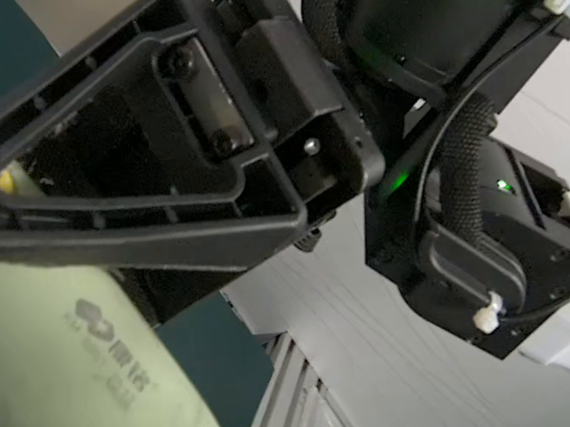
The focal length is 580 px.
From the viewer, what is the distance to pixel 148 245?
106mm

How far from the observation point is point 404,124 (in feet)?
0.681

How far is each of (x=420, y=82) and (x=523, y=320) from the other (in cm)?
9.6

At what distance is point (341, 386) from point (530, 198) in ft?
1.873

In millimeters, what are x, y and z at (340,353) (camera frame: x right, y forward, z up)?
(62, 744, -158)

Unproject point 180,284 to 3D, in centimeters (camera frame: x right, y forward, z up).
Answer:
(-2.6, 13.7, -1.5)

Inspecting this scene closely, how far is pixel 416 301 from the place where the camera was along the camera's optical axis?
223mm

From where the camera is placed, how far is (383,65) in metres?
0.193

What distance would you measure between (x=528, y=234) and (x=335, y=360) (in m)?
0.556

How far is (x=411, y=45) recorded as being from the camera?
0.621 feet

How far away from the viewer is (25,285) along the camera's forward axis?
0.096 m

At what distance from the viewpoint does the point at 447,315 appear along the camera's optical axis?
0.739 feet

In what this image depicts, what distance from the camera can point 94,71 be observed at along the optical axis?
0.369ft

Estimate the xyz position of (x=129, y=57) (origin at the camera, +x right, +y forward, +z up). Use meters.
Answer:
(-0.033, 0.117, 0.031)

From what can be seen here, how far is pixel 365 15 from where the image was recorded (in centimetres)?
19.0
